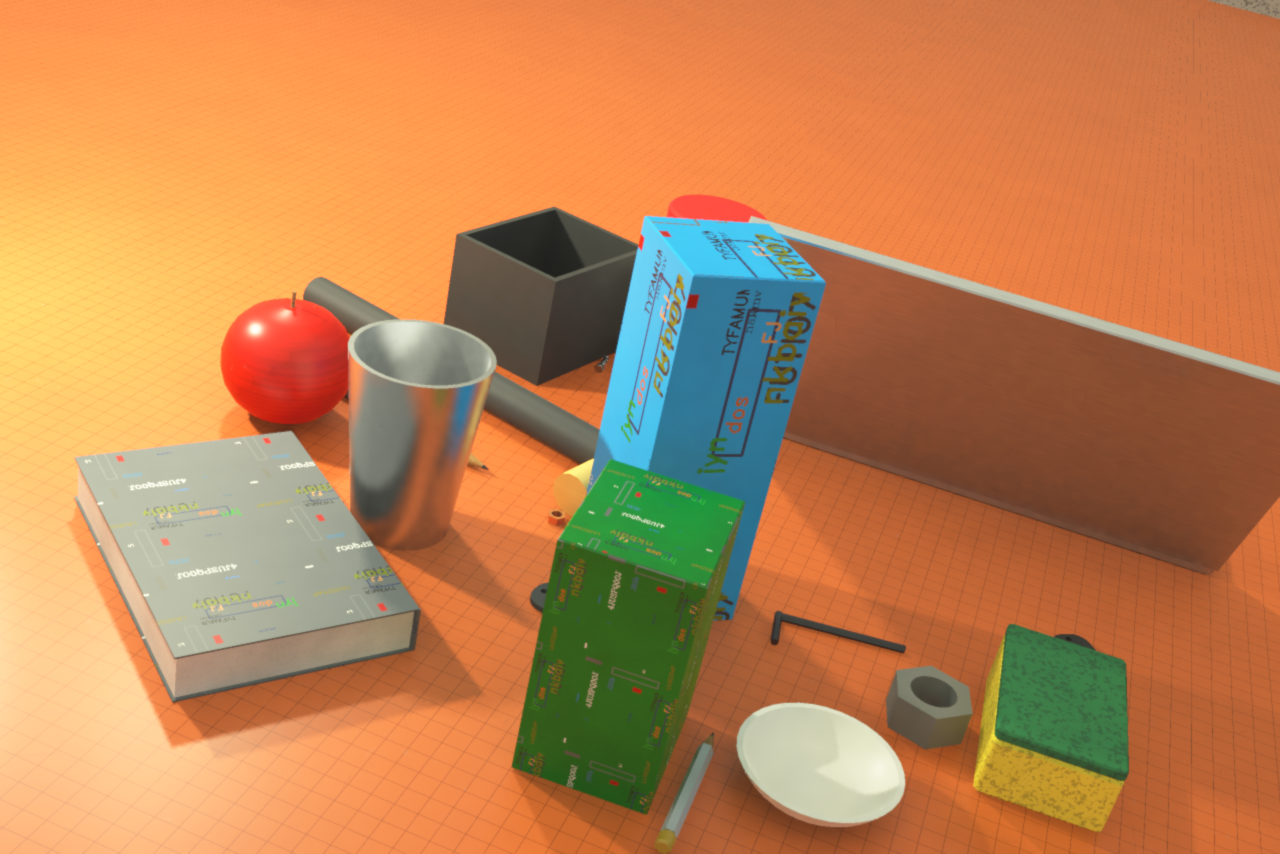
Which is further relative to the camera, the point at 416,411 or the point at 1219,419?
the point at 1219,419

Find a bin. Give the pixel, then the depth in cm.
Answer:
(538,305), 96.9 cm

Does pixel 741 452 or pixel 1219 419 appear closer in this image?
pixel 741 452

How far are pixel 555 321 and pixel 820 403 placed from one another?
0.187 m

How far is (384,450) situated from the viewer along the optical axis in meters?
0.754

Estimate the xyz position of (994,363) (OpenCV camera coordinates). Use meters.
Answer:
(0.207, -0.037, 0.840)

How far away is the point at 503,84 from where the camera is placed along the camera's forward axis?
160.7cm

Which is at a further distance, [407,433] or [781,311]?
[407,433]

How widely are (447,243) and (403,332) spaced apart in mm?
400

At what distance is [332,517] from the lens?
759 mm

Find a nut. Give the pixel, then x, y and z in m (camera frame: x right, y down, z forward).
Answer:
(556, 517), at (-0.049, 0.053, 0.841)

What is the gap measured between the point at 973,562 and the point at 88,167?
30.28 inches

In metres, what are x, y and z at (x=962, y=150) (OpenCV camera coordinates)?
(0.390, -0.334, 1.743)

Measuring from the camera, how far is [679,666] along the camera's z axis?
1.998 feet

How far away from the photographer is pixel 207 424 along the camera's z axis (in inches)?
34.05

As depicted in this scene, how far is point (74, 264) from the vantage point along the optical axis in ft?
3.330

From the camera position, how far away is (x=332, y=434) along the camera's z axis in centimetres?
88.3

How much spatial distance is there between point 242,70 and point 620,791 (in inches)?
41.49

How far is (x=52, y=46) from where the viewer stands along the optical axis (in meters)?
1.418
